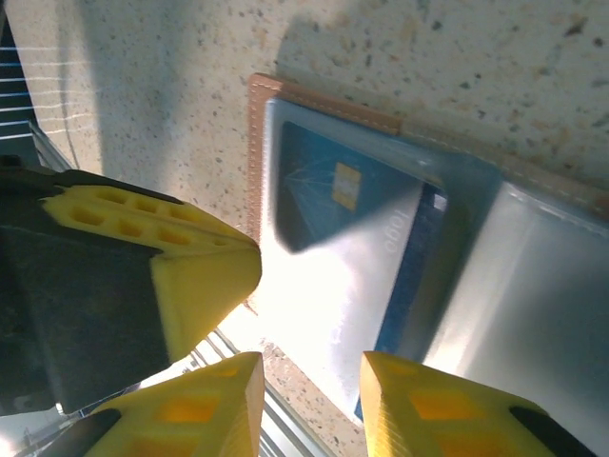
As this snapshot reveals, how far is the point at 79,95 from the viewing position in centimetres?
29.5

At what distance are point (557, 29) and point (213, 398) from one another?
9.1 centimetres

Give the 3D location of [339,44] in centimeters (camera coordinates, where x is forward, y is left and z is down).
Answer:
(9.9, -0.9, -5.0)

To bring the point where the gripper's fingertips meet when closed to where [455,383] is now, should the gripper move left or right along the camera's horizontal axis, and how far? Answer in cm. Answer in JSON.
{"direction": "right", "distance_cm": 2.8}

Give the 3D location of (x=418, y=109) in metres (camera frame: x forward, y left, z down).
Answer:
(0.088, -0.027, -0.029)

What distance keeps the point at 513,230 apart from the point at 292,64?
0.081 metres

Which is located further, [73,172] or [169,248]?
[73,172]

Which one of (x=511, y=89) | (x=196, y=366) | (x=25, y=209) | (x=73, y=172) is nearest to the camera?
(x=511, y=89)

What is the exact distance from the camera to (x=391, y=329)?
10.1 centimetres

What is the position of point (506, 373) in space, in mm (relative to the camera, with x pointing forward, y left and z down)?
(80, -43, 30)

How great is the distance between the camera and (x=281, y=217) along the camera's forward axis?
12.4cm

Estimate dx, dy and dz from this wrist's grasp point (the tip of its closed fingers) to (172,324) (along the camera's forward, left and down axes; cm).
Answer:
(0.8, 3.8, -1.0)

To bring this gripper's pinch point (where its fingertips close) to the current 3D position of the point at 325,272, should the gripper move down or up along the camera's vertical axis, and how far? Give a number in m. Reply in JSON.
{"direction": "up", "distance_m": 0.022}

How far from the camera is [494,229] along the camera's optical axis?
73 millimetres

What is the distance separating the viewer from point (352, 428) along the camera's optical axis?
0.152 meters

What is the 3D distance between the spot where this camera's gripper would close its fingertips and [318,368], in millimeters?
44

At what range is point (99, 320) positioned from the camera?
0.096 meters

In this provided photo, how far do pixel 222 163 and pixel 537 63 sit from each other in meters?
0.124

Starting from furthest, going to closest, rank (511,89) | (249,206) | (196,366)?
(196,366)
(249,206)
(511,89)

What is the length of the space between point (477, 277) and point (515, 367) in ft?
0.067

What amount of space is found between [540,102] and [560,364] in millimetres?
50

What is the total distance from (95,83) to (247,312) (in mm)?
197

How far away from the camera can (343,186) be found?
0.322 ft

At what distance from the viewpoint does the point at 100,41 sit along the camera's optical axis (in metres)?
0.226

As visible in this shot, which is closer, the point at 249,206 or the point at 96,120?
the point at 249,206

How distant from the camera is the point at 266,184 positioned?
0.126 meters

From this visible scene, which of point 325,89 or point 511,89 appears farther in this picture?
point 325,89
